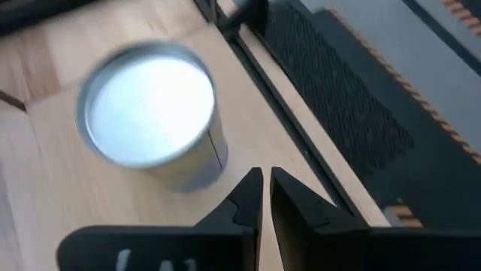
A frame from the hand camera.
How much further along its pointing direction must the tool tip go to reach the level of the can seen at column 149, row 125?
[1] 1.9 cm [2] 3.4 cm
1
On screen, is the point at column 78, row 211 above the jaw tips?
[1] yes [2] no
2
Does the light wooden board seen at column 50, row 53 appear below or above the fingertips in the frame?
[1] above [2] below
1
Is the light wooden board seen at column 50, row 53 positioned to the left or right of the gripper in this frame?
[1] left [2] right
1
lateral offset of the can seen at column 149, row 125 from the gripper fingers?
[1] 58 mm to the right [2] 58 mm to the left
2
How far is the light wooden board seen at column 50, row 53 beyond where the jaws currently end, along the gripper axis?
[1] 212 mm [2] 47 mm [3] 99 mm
1
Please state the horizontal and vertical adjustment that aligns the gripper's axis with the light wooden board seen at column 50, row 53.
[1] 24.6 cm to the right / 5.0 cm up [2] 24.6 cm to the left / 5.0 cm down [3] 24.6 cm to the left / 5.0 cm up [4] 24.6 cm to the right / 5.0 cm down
3
